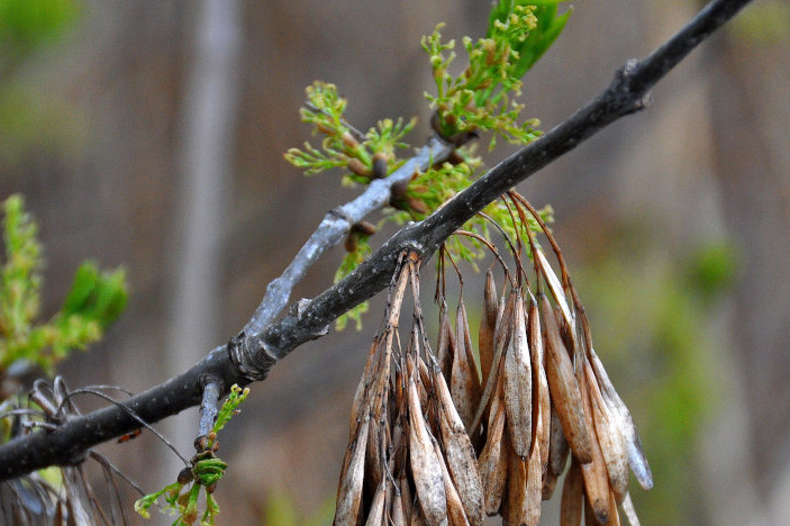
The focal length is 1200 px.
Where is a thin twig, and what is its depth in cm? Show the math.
Location: (342, 228)
Opposite edges: (245, 329), (439, 139)
Size in the image = √((439 - 245)² + (329 - 139)²) = 272 px
Real size ≈ 5.2 cm
Distance from the camera = focal length · real size / size in the image = 1200 · 5.2 / 272 = 22.9 cm
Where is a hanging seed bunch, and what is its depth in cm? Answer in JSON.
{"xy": [466, 478], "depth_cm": 20.3}
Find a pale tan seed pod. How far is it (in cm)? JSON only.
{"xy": [537, 435], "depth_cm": 21.3}
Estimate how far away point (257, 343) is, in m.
0.209
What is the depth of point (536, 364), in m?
0.214
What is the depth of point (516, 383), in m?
0.209
